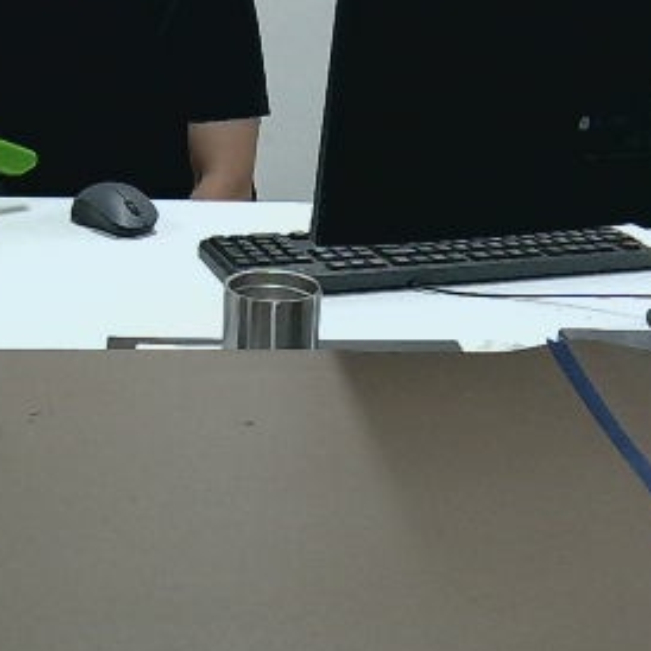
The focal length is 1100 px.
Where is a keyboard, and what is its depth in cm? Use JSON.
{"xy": [350, 274], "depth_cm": 99.0}
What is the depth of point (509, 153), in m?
0.670
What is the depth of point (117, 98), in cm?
142.7
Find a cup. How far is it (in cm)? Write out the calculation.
Pixel: (272, 302)
Edges: (224, 308), (319, 308)
Size in pixels = 319 - 224 = 95 px
Real size ≈ 5.4 cm
Depth = focal length * real size / size in pixels = 1100 * 5.4 / 95 = 62.5 cm
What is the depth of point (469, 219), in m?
0.682
